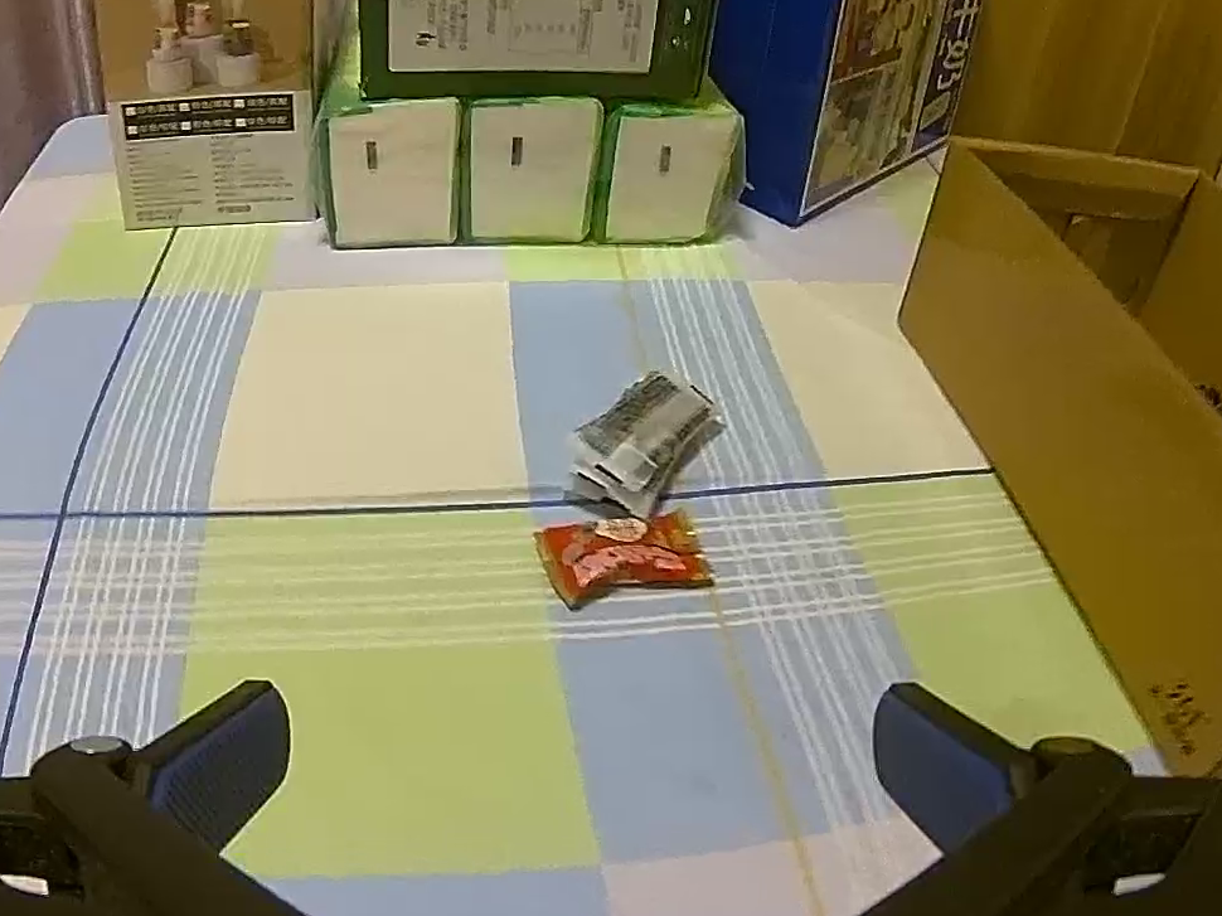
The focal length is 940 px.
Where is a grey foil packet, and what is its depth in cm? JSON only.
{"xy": [644, 436], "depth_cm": 42.4}
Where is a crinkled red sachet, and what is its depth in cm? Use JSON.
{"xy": [625, 556], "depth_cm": 38.5}
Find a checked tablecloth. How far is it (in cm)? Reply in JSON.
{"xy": [383, 369], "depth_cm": 47.8}
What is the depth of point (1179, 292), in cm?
54.4
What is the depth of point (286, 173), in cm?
54.9
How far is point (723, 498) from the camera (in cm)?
43.6
